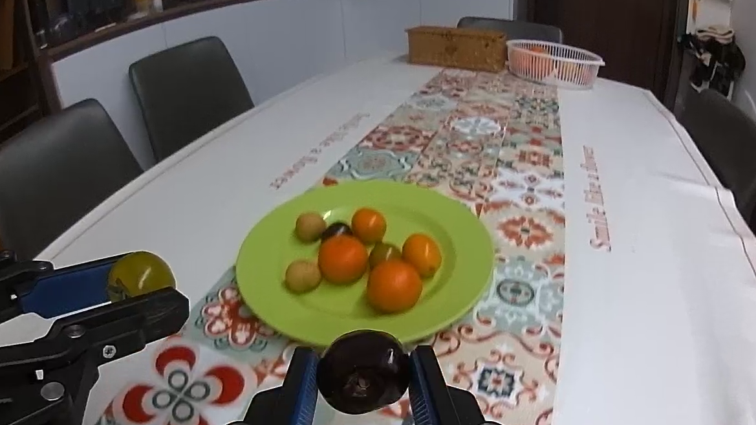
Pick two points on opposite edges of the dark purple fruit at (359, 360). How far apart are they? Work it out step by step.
Real span ≈ 2.5 cm
Edges: (351, 331), (375, 410)
Span in pixels = √((375 - 351)² + (410 - 331)²) = 83 px
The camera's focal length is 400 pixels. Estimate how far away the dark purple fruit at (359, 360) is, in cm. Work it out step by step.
Depth = focal length · real span / span in pixels = 400 · 2.5 / 83 = 12.0 cm
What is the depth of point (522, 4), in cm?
164.6
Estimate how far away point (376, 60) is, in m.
1.051
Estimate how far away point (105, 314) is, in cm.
10.7
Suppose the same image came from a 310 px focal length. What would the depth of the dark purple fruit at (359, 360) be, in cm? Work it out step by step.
Depth = focal length · real span / span in pixels = 310 · 2.5 / 83 = 9.3 cm
